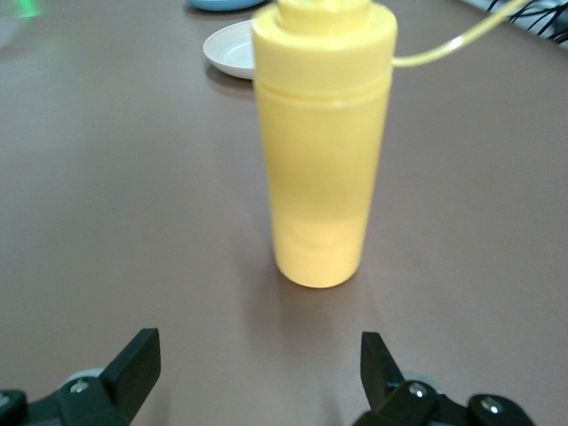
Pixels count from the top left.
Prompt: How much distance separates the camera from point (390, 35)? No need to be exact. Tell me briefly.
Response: Relative to the camera, point (390, 35) sits at a depth of 0.13 meters.

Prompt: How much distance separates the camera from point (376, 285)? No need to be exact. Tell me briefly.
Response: Relative to the camera, point (376, 285) sits at a depth of 0.24 meters.

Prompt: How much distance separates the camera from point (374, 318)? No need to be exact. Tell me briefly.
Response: Relative to the camera, point (374, 318) sits at a depth of 0.22 meters.

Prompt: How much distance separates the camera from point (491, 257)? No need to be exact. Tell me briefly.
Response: Relative to the camera, point (491, 257) sits at a depth of 0.25 meters.

